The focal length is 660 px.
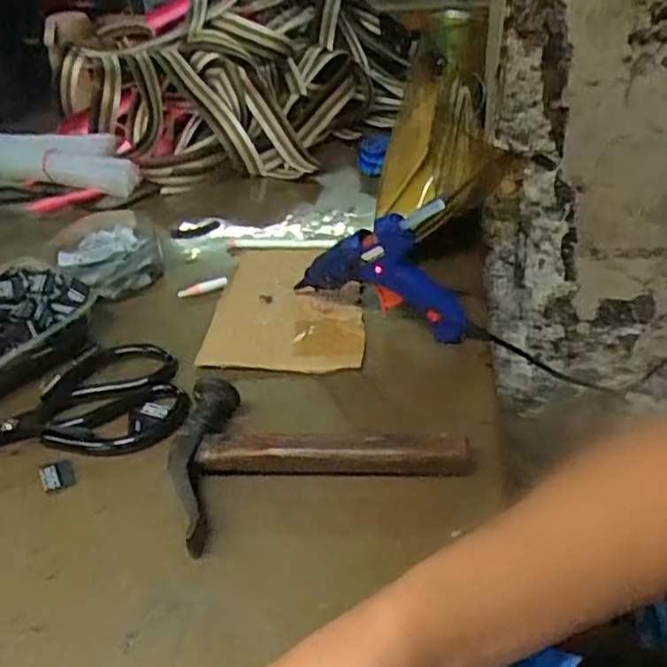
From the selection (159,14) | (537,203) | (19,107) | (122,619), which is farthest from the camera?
(159,14)

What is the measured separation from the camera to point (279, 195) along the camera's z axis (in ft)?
2.536

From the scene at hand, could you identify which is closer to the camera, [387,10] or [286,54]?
[286,54]

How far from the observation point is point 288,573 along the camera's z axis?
381 mm

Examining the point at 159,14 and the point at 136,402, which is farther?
the point at 159,14

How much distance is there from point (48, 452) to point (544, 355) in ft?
1.428

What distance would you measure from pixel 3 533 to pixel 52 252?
1.030ft

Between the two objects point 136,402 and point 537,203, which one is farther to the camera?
point 537,203

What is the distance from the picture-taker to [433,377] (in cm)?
49.7

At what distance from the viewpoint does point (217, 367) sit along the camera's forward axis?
507 millimetres

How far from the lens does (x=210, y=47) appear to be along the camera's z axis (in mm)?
822

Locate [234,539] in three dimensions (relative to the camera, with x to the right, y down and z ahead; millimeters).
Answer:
(-59, 122, 392)

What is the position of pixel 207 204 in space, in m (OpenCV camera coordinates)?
(-0.144, -0.147, 0.754)

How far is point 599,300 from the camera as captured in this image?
1.873ft

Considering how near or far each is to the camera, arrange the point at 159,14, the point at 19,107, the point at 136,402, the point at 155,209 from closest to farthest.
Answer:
the point at 136,402
the point at 155,209
the point at 19,107
the point at 159,14

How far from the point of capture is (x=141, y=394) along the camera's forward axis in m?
0.482

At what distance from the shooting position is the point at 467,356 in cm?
50.4

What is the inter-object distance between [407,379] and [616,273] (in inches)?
8.20

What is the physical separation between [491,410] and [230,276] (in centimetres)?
27.1

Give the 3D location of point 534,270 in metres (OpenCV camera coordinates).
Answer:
(0.183, -0.058, 0.601)

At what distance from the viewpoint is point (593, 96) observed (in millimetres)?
469

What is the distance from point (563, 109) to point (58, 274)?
42.3 cm

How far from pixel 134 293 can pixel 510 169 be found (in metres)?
0.344
